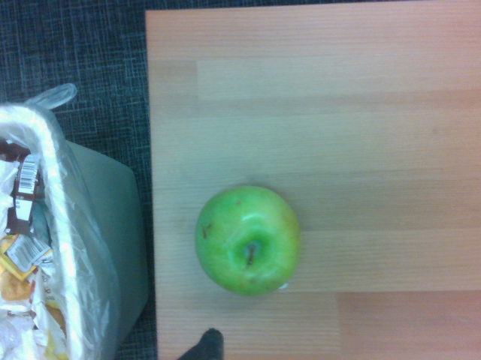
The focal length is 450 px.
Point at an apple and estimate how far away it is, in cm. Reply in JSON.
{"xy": [247, 238], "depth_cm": 28.0}
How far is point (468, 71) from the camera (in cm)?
33.1
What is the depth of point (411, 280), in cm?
32.0
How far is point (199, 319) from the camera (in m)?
0.323
